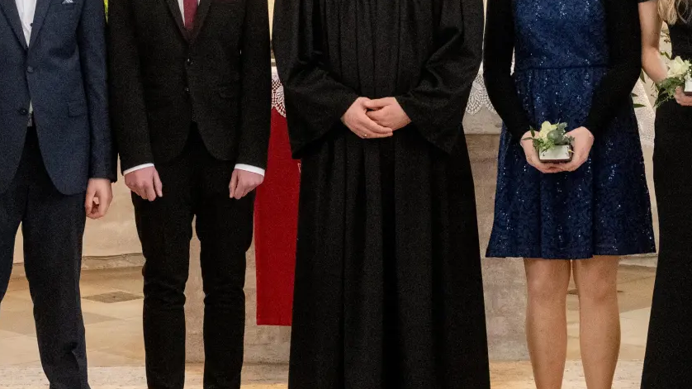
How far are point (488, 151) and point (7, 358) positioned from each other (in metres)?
2.38

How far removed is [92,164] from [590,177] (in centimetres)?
156

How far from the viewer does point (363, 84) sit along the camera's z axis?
4.17 meters

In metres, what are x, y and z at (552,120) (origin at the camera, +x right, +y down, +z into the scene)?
(0.65, -0.23, 4.14)

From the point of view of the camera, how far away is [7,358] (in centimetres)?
607

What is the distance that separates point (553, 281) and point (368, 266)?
59 cm

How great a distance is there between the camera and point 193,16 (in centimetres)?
414

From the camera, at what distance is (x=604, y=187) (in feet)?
13.5

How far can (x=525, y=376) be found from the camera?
18.1ft

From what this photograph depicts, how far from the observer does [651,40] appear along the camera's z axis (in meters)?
4.12

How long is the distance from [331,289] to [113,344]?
7.89ft

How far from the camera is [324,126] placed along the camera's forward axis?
414cm

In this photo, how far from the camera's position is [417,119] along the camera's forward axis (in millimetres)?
4075

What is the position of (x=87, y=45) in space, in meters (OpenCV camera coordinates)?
(-0.81, -0.47, 4.12)

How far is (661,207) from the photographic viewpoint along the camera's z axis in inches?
161

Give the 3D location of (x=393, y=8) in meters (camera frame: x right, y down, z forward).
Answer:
(0.15, -0.59, 4.17)

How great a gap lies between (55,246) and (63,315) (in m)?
0.22

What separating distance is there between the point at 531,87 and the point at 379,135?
0.51 m
